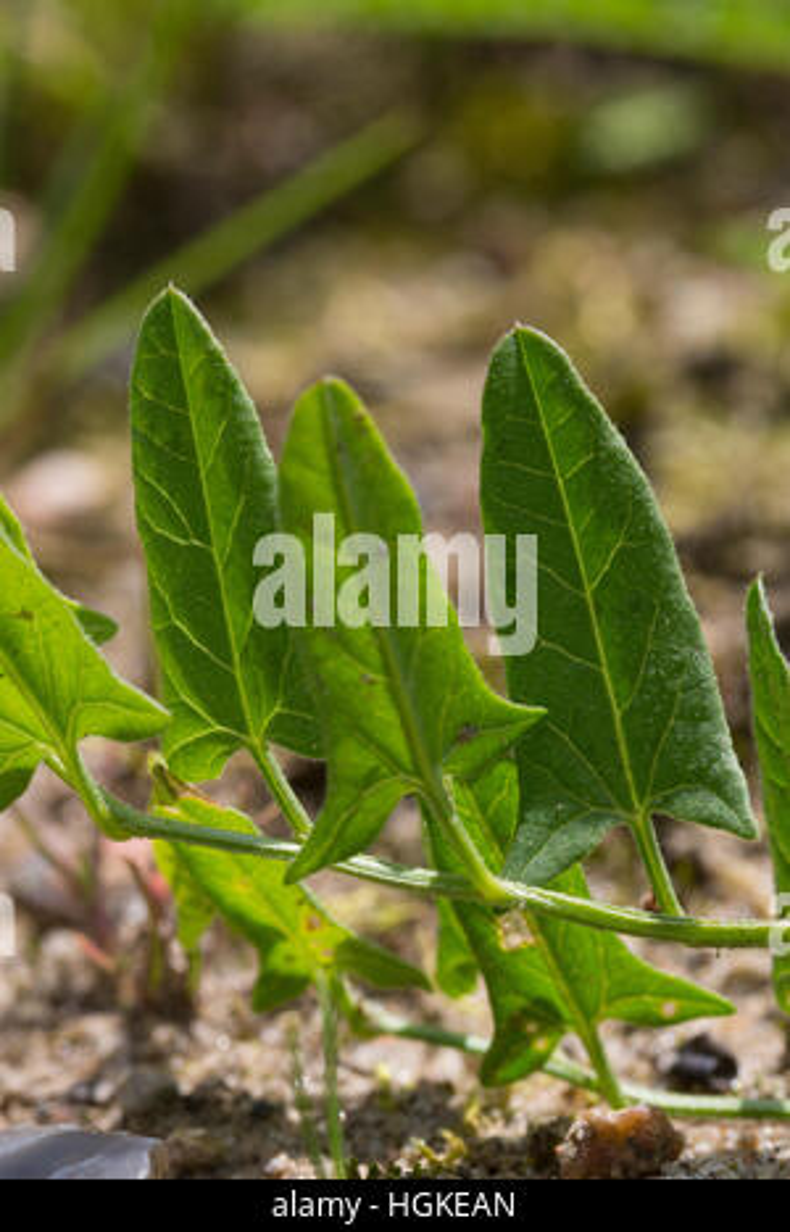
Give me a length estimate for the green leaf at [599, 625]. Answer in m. I'd guess 0.030 m.
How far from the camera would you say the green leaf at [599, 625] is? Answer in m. Roughly 0.145 m.
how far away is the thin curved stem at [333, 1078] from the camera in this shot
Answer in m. Its depth is about 0.161 m.
